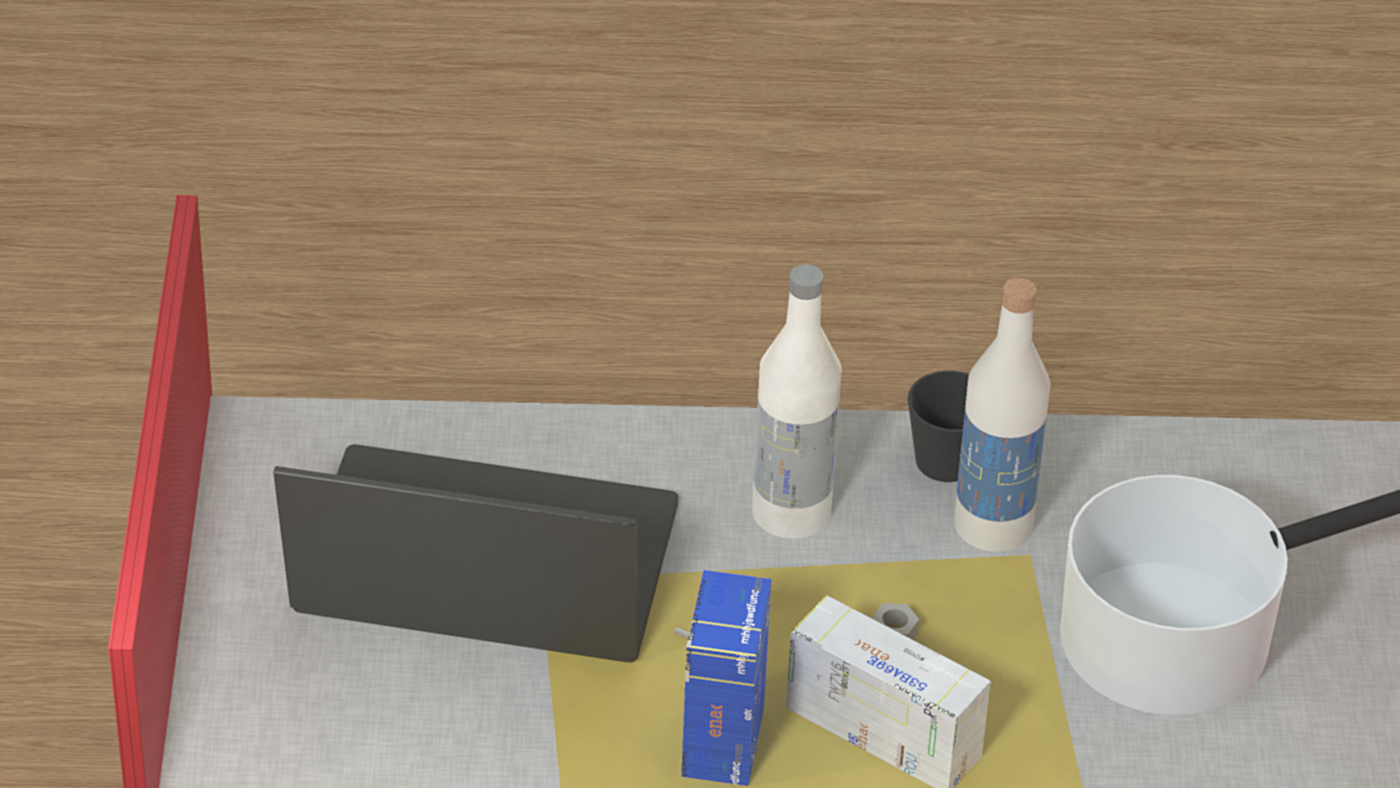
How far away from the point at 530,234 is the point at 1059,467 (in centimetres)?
132.4

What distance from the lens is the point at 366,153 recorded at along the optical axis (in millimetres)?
5134

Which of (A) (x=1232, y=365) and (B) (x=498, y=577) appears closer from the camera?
(B) (x=498, y=577)

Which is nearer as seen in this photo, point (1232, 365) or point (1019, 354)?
point (1019, 354)

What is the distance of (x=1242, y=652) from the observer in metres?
3.594

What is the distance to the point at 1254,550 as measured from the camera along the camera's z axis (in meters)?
3.689

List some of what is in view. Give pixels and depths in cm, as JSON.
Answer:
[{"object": "box", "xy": [887, 694], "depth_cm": 351.6}, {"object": "bottle", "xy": [797, 418], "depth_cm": 367.1}]

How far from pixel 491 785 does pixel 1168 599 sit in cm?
67.3

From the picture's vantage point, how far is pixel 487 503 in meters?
3.505

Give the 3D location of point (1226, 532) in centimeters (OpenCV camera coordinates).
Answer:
(49.3, 13.0, 371.0)

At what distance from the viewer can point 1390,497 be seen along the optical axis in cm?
365.0

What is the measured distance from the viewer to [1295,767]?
3.584 metres

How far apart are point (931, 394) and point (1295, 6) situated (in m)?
1.764

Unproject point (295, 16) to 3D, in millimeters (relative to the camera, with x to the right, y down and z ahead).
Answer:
(-545, -509, 5340)

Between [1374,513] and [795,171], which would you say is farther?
[795,171]

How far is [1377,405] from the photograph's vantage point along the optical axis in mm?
4840

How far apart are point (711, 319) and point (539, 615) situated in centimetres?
134.2

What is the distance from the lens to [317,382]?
15.796 feet
